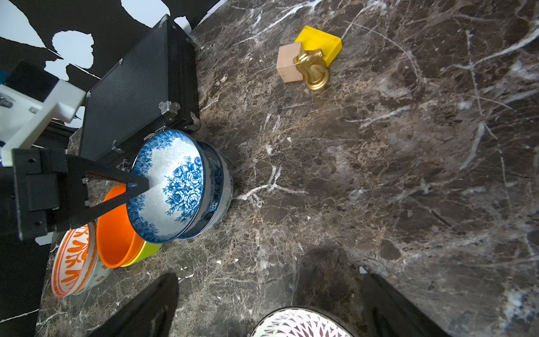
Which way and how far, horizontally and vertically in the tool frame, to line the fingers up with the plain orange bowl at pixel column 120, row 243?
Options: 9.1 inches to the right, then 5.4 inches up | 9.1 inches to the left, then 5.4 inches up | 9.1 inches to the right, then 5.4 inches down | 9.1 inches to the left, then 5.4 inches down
9.1 inches to the left, then 5.4 inches down
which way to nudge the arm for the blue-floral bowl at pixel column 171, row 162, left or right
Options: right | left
left
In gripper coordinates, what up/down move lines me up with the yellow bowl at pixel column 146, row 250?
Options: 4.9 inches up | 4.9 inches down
4.9 inches down
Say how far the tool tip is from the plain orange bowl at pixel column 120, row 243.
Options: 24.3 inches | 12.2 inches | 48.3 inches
12.2 inches
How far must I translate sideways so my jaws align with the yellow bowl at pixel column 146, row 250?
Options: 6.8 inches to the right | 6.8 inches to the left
6.8 inches to the left
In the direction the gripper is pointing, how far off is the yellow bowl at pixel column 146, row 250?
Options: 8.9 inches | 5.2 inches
5.2 inches
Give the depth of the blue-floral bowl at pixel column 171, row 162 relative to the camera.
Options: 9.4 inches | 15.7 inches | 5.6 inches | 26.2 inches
9.4 inches
